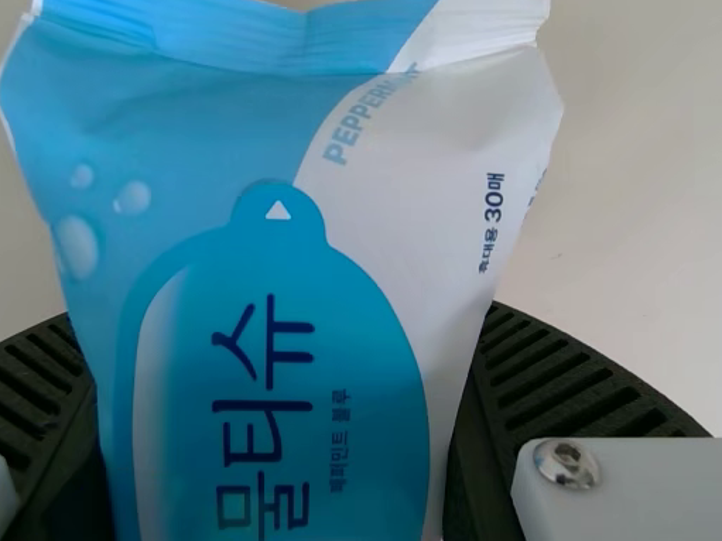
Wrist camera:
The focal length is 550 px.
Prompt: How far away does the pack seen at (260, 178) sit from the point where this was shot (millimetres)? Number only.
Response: 73

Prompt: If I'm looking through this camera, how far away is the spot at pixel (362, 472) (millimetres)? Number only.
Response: 83

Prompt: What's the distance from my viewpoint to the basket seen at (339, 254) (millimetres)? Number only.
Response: not visible

